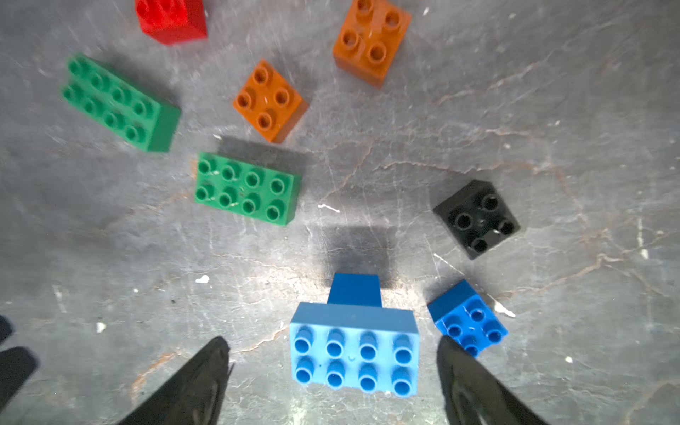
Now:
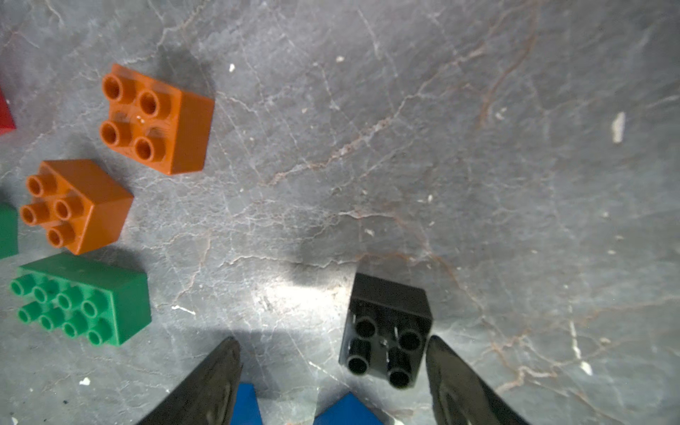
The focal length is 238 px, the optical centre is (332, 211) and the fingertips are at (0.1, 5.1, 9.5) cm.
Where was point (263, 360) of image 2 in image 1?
[393, 253]
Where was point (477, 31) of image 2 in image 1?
[611, 9]
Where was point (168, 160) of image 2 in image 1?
[387, 66]
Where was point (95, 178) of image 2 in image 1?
[289, 83]
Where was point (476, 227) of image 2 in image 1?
[586, 146]
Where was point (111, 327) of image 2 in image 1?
[284, 207]
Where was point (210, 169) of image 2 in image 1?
[386, 88]
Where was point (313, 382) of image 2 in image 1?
[433, 271]
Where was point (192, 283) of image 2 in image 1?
[344, 184]
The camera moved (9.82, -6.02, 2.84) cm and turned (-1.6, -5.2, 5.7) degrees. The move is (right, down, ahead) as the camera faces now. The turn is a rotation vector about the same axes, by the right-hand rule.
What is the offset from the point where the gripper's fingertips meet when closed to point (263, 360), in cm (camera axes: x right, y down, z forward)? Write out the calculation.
Match in image 1: (393, 253)
Lens distortion: small
Corrected for the turn = (393, 253) rotated by (1.6, 5.2, -5.7) degrees = (420, 240)
Disparity in x = 420 - 263 = 157 px
Pixels from centre = 420 - 332 = 88 px
Depth = (focal length * move right - pixels from centre * move ahead) / disparity = (238 * 9.82 - 88 * 2.84) / 157 = (2337.16 - 249.92) / 157 = 2087.24 / 157 = 13.3 cm
Right of the camera: about -3.9 cm
Down from the camera: about 7.8 cm
From the fingertips = (right, down, depth) - fingertips = (-3.9, 7.8, 13.3) - (0.1, 5.1, 9.5) = (-4.0, 2.7, 3.8) cm
Between the fingers? no
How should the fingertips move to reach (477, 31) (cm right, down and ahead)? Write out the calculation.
Match in image 1: (611, 9)
Lens distortion: small
Corrected for the turn = (611, 9) rotated by (1.6, 5.2, -5.7) degrees = (652, -61)
Disparity in x = 652 - 477 = 175 px
Pixels from centre = 652 - 332 = 320 px
Depth = (focal length * move right - pixels from centre * move ahead) / disparity = (238 * 9.82 - 320 * 2.84) / 175 = (2337.16 - 908.8) / 175 = 1428.36 / 175 = 8.2 cm
Right of the camera: about 5.0 cm
Down from the camera: about -5.8 cm
From the fingertips = (right, down, depth) - fingertips = (5.0, -5.8, 8.2) - (0.1, 5.1, 9.5) = (4.9, -10.9, -1.3) cm
Between the fingers? no
